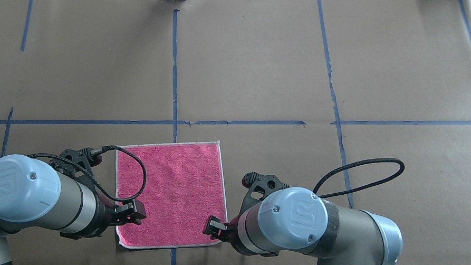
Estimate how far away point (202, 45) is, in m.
0.981
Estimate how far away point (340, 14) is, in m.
1.021
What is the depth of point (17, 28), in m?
0.989
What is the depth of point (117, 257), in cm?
78.6
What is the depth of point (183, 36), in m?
0.986
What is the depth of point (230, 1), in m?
1.031
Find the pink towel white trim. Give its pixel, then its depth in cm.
(184, 187), 83.7 cm
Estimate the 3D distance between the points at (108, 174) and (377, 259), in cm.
57.1
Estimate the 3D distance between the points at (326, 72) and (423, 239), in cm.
45.4
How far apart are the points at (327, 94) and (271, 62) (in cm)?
16.5
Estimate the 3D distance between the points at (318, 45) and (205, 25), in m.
0.305
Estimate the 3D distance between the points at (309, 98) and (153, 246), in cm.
53.3
